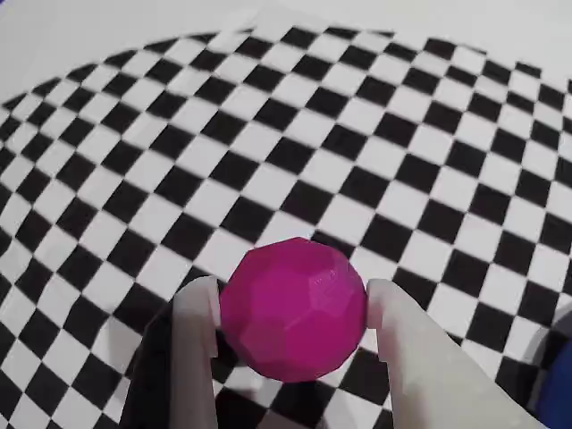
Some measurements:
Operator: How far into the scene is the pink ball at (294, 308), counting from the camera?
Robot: 118 mm
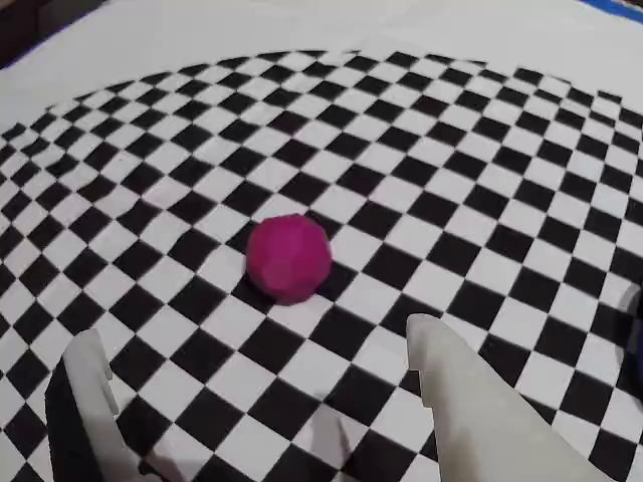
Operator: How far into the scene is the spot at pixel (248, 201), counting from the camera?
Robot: 265 mm
